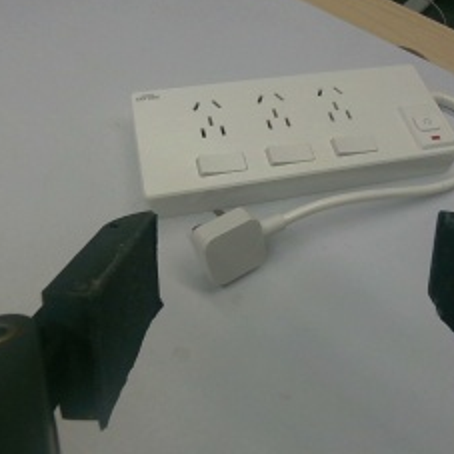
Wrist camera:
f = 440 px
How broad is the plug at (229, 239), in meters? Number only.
0.039
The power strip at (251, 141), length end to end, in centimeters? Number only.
20.5
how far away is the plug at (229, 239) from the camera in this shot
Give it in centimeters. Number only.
23.3
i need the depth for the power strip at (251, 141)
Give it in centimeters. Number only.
27.9
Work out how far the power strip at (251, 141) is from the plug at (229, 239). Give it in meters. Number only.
0.077
